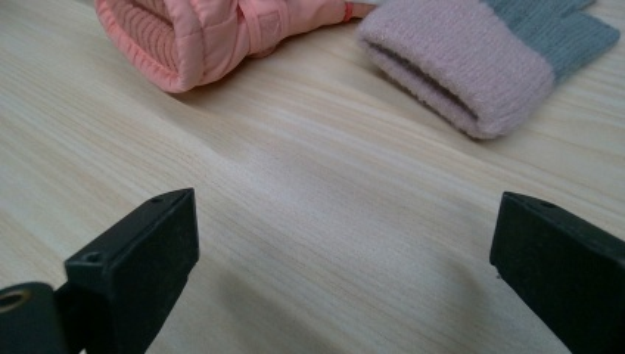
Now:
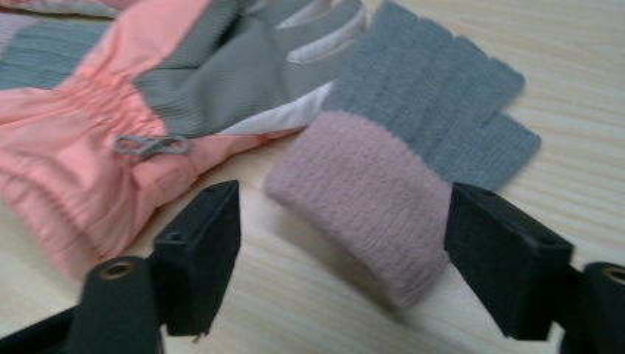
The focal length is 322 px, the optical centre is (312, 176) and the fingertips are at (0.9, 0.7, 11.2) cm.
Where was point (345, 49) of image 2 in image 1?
out of view
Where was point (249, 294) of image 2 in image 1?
[334, 128]
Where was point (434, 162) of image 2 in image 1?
[516, 33]
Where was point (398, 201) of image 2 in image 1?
[487, 47]
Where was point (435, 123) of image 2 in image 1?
[517, 3]
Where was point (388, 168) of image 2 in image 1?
[476, 23]
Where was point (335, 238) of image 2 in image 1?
[427, 68]
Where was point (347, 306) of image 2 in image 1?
[428, 143]
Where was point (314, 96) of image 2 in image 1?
out of view
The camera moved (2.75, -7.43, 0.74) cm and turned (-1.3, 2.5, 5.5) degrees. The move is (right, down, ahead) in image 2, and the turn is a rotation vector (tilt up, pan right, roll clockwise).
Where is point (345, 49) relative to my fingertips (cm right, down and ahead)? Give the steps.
Match in image 1: out of view, so can't triangulate
Estimated depth ≈ 18.1 cm
Right of the camera = (x - centre x) · depth / focal length = (345 - 312) · 18.1 / 322 = 1.9 cm
Down from the camera = (y - centre y) · depth / focal length = (49 - 176) · 18.1 / 322 = -7.1 cm
From the fingertips = (right, down, depth) - fingertips = (1.9, -7.1, 18.1) - (0.9, 0.7, 11.2) = (1.0, -7.8, 6.9) cm
Between the fingers? no
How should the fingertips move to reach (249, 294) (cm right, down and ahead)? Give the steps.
Match in image 1: (334, 128)
Lens distortion: small
Without the rotation = (334, 128) rotated by (1.3, -2.5, -5.5) degrees = (315, 119)
Shift in y = 119 - 294 = -175 px
Pixels from centre = 119 - 176 = -57 px
Depth = (focal length · move down - pixels from centre · move ahead) / shift = (322 · (-7.43) - (-57) · 0.74) / (-175) = (-2392.46 - (-42.18)) / (-175) = -2350.28 / (-175) = 13.4 cm
Right of the camera = (x - centre x) · depth / focal length = (249 - 312) · 13.4 / 322 = -2.6 cm
Down from the camera = (y - centre y) · depth / focal length = (294 - 176) · 13.4 / 322 = 4.9 cm
From the fingertips = (right, down, depth) - fingertips = (-2.6, 4.9, 13.4) - (0.9, 0.7, 11.2) = (-3.5, 4.2, 2.2) cm
Between the fingers? no
